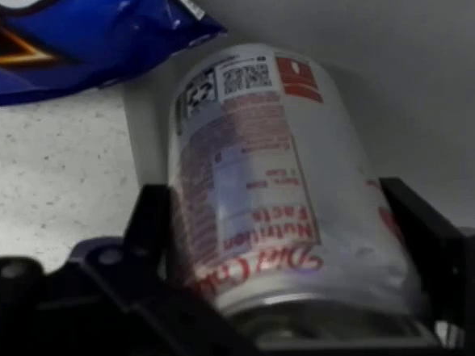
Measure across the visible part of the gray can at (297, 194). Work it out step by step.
Actual size ≈ 5.2 cm
Edges: (172, 208), (379, 186)
Apparent size = √((379 − 172)² + (208 − 186)²) = 208 px
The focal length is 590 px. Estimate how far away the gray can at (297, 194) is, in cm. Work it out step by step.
Distance from the camera = focal length × actual size / apparent size = 590 × 5.2 / 208 = 14.8 cm
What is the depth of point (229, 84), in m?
0.171
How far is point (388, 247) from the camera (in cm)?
12.8
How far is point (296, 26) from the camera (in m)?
0.223
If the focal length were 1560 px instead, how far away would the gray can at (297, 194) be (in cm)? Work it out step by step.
Distance from the camera = focal length × actual size / apparent size = 1560 × 5.2 / 208 = 39.0 cm
